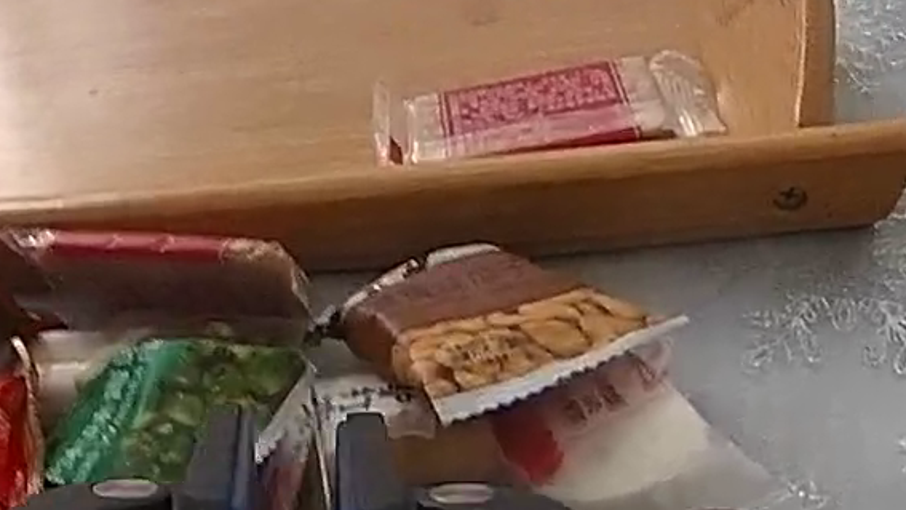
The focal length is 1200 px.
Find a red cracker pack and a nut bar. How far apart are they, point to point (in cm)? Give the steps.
Red cracker pack: pixel (542, 107), depth ≈ 29.5 cm
Nut bar: pixel (502, 342), depth ≈ 21.1 cm
Difference across the image ≈ 5.1 cm
Depth difference = 29.5 - 21.1 = 8.4 cm
Total distance = √(difference across the image² + depth difference²) = √(5.1² + 8.4²) = 9.8 cm
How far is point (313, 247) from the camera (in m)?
0.277
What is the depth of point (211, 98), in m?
0.351
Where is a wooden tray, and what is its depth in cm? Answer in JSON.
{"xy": [246, 19], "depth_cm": 38.8}
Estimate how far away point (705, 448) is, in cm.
19.3
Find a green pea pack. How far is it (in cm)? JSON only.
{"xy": [166, 406], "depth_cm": 21.3}
